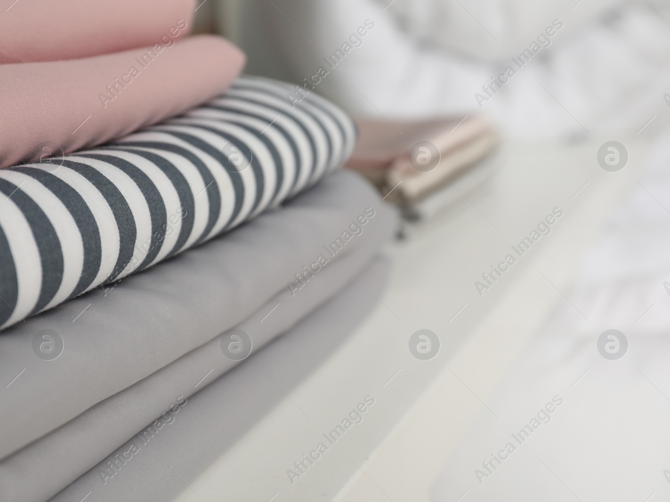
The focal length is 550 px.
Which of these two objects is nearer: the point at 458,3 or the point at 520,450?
the point at 520,450

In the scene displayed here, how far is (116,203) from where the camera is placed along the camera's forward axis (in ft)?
0.74

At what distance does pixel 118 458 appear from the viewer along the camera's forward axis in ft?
0.79

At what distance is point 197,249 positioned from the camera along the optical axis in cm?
29

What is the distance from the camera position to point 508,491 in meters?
0.38

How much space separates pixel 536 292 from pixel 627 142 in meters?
0.45

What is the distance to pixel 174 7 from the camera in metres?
0.32

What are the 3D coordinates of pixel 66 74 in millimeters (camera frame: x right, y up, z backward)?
(-124, 82, -254)

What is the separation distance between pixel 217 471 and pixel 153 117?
188 millimetres

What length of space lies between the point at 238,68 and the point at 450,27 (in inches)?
16.7

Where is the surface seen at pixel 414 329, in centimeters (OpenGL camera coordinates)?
(5, -5, -38)

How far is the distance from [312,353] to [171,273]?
0.11 meters

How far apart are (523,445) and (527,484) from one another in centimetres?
3

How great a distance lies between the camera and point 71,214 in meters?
0.21

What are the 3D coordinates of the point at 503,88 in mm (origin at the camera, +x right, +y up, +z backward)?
(248, 240, -815)

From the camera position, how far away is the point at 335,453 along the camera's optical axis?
276 millimetres

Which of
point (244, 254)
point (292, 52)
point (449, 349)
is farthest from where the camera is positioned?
point (292, 52)

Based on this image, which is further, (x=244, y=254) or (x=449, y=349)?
(x=449, y=349)

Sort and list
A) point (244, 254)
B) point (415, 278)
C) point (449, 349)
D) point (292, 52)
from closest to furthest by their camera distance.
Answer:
point (244, 254) → point (449, 349) → point (415, 278) → point (292, 52)

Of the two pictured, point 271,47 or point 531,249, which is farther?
point 271,47

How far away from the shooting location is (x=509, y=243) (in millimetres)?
496

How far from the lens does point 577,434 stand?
42cm

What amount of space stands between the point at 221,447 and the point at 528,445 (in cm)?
25
